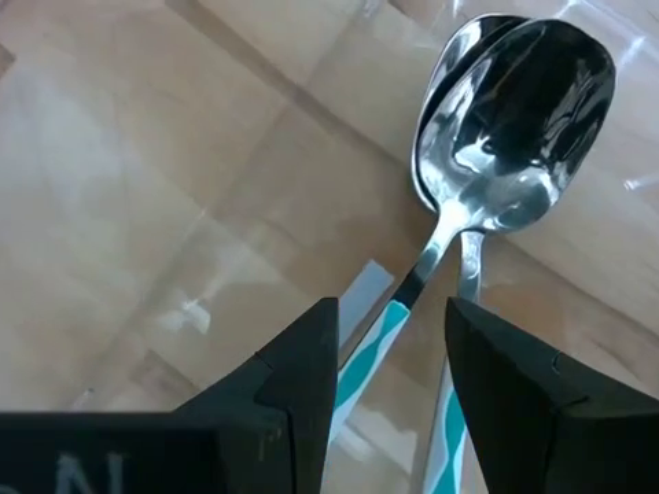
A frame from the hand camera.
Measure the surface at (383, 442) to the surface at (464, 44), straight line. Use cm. About 11.7 cm.
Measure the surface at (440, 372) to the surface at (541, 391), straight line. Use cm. About 7.4 cm.
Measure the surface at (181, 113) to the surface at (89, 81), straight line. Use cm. About 3.2 cm.
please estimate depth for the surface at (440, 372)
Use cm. Roughly 13.5 cm.
